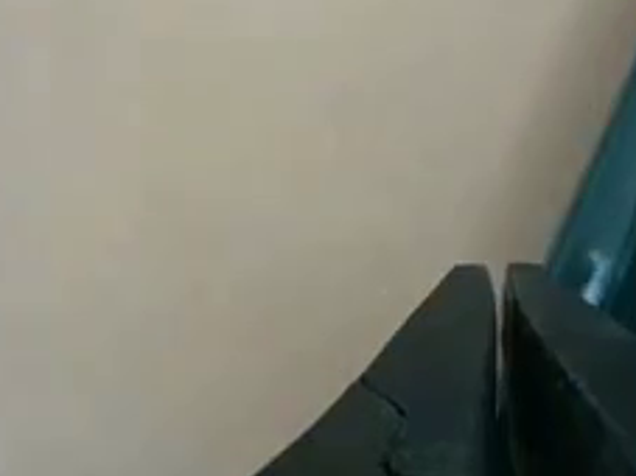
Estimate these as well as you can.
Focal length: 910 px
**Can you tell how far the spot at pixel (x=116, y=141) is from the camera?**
125 mm

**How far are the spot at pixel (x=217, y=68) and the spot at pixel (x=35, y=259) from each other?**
35 mm

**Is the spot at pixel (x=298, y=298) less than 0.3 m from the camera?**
Yes

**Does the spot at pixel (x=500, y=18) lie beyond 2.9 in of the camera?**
Yes

